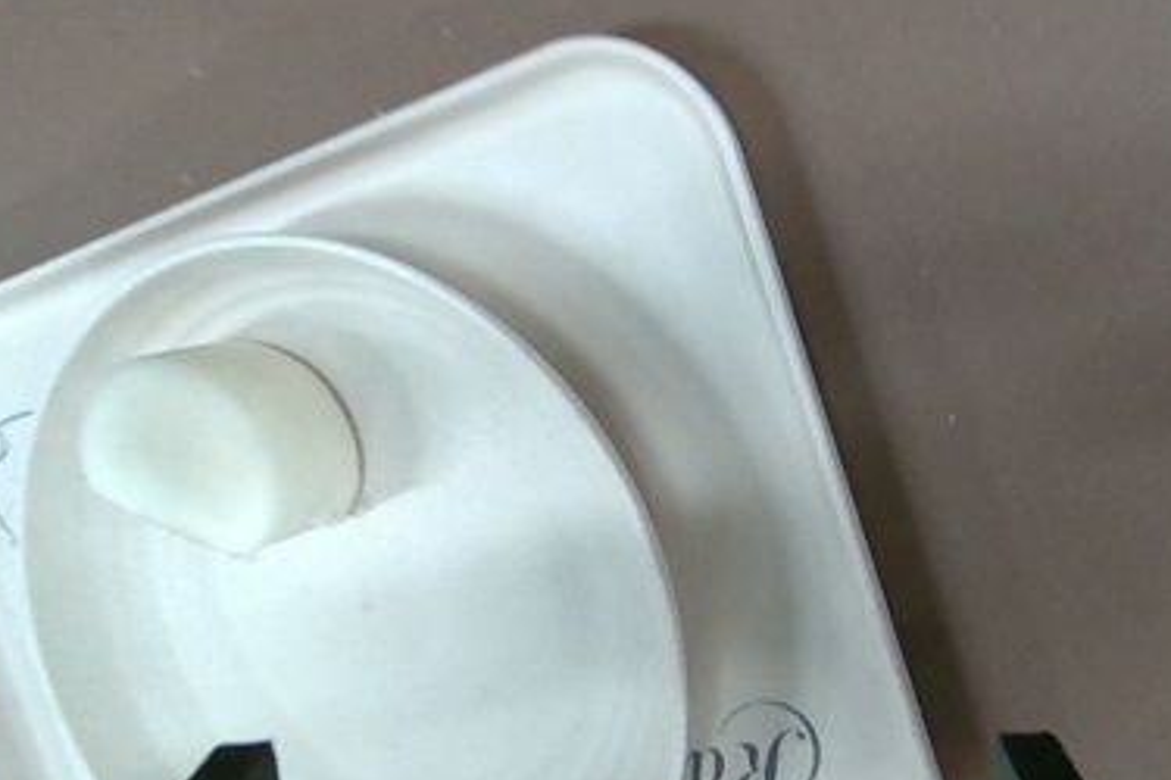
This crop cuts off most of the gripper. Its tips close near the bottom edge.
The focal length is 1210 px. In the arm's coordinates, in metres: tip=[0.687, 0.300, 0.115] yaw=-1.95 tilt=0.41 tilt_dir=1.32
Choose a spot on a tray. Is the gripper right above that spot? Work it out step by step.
Tray: pixel (775, 472)
Where the gripper would land: (871, 506)
Gap right in the image ≈ -0.022 m
Gap up in the image ≈ 0.006 m
Image right, in the arm's axes = (cos(yaw), sin(yaw)) = (cos(-1.95), sin(-1.95)) = (-0.370, -0.929)
Image up, in the arm's axes = (-sin(yaw), cos(yaw)) = (0.929, -0.370)
Move = gap right × image right + gap up × image up = -0.022 × (-0.370, -0.929) + 0.006 × (0.929, -0.370) = (0.014, 0.018) m
Target = tip + move = (0.687, 0.300) + (0.014, 0.018) = (0.701, 0.318) m
Length of the move = √(0.014² + 0.018²) = 0.023 m
Lined up (within 0.02 m)? 0.023 ≥ 0.02, so no
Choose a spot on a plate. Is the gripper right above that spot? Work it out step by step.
Plate: pixel (398, 656)
Where the gripper would land: (871, 506)
Gap right in the image ≈ -0.129 m
Gap up in the image ≈ -0.056 m
Image right, in the arm's axes = (cos(yaw), sin(yaw)) = (cos(-1.95), sin(-1.95)) = (-0.370, -0.929)
Image up, in the arm's axes = (-sin(yaw), cos(yaw)) = (0.929, -0.370)
Move = gap right × image right + gap up × image up = -0.129 × (-0.370, -0.929) + (-0.056) × (0.929, -0.370) = (-0.004, 0.141) m
Target = tip + move = (0.687, 0.300) + (-0.004, 0.141) = (0.683, 0.441) m
Length of the move = √((-0.004)² + 0.141²) = 0.141 m
Lined up (within 0.02 m)? 0.141 ≥ 0.02, so no
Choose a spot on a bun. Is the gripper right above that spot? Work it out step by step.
Bun: pixel (220, 438)
Where the gripper would land: (871, 506)
Gap right in the image ≈ -0.152 m
Gap up in the image ≈ 0.011 m
Image right, in the arm's axes = (cos(yaw), sin(yaw)) = (cos(-1.95), sin(-1.95)) = (-0.370, -0.929)
Image up, in the arm's axes = (-sin(yaw), cos(yaw)) = (0.929, -0.370)
Move = gap right × image right + gap up × image up = -0.152 × (-0.370, -0.929) + 0.011 × (0.929, -0.370) = (0.066, 0.137) m
Target = tip + move = (0.687, 0.300) + (0.066, 0.137) = (0.753, 0.437) m
Length of the move = √(0.066² + 0.137²) = 0.152 m
Lined up (within 0.02 m)? 0.152 ≥ 0.02, so no
